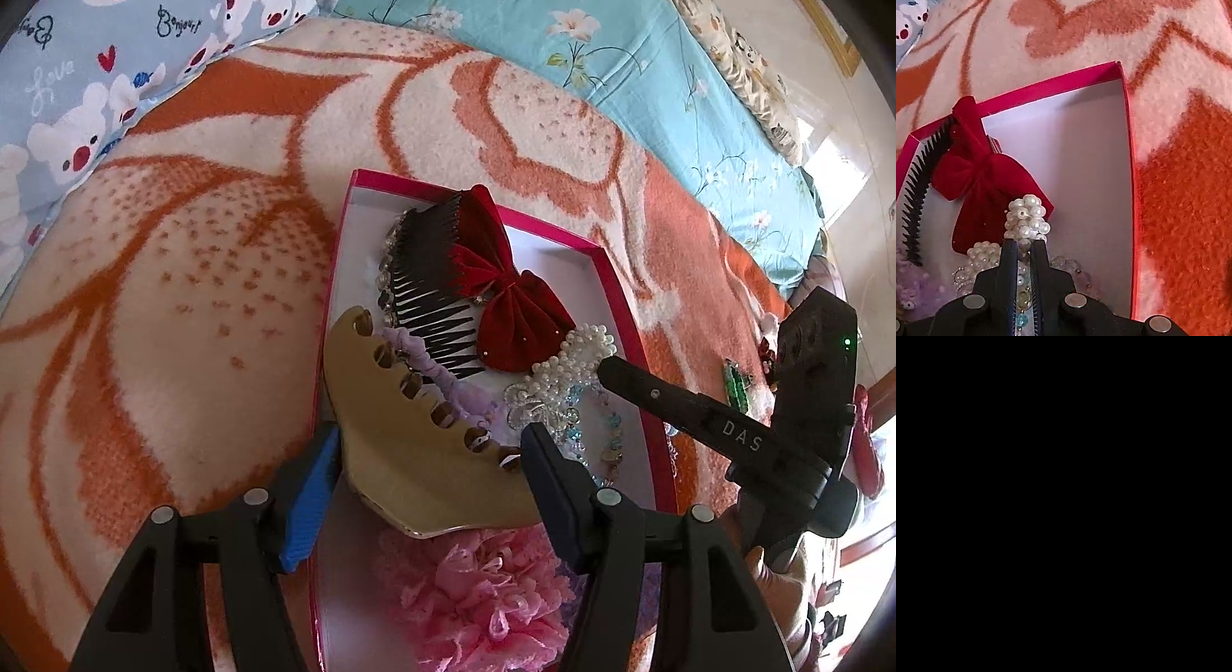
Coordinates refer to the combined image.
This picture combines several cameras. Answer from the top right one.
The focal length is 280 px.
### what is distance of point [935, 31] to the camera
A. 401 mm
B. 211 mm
A.

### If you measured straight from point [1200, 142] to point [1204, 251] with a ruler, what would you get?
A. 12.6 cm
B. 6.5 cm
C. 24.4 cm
B.

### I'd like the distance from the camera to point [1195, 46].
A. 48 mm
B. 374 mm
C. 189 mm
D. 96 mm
C.

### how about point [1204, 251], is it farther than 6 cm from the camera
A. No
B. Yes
B.

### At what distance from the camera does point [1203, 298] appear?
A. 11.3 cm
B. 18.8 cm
A.

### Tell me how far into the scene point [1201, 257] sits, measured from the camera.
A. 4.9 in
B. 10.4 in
A.

